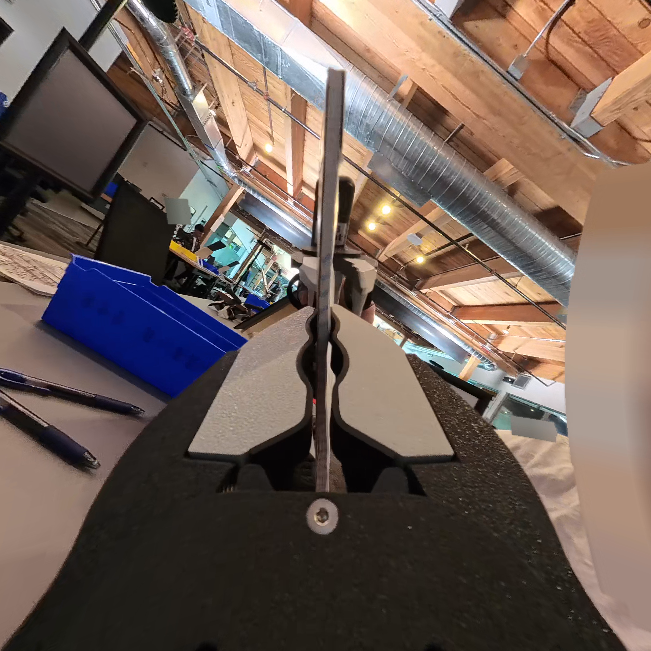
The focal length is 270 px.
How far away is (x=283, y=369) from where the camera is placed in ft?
0.287

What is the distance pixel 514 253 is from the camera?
2651 millimetres

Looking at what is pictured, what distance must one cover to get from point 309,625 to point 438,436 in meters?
0.045

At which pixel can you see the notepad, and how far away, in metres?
(329, 197), 0.098 metres

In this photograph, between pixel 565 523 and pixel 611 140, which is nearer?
pixel 565 523

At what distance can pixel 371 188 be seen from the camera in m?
4.485

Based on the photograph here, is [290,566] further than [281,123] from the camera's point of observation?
No

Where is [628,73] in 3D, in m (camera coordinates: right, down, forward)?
(1.900, -1.580, 1.711)

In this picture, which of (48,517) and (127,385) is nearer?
(48,517)

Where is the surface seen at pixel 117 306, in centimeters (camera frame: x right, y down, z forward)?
(-29.2, -2.7, 38.3)

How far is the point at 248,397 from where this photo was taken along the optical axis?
7.8cm

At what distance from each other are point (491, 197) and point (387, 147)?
3.300 feet

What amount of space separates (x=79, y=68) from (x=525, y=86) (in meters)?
2.680

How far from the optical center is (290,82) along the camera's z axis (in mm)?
2405

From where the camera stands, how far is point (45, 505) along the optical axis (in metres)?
0.186

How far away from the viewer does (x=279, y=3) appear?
7.010ft

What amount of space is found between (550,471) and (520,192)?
3627 millimetres

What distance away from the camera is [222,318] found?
4.959 feet
